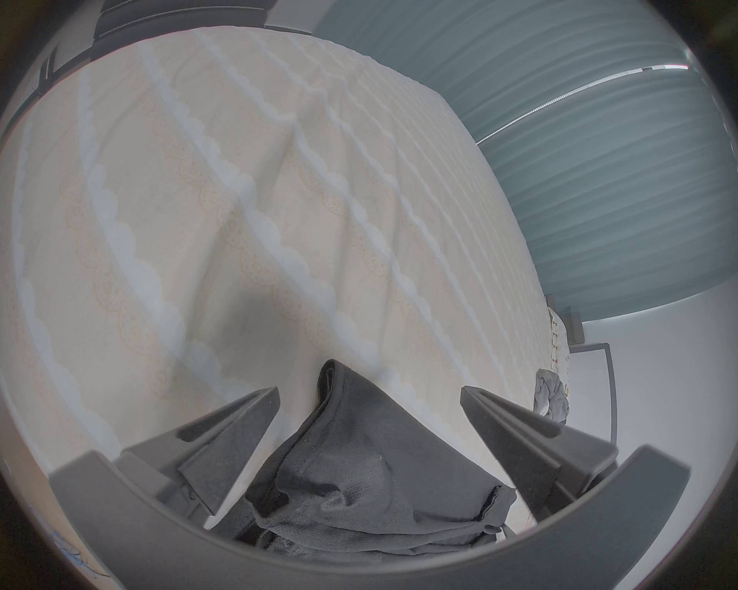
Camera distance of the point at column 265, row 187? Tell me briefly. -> I'd say 11.6cm.
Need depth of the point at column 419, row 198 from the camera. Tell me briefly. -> About 23.5cm.
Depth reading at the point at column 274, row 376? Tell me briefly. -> Somewhere near 10.3cm.
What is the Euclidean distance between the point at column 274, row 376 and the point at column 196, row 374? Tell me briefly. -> approx 4.2cm
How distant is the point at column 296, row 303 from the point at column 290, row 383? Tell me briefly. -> That's roughly 4.8cm.
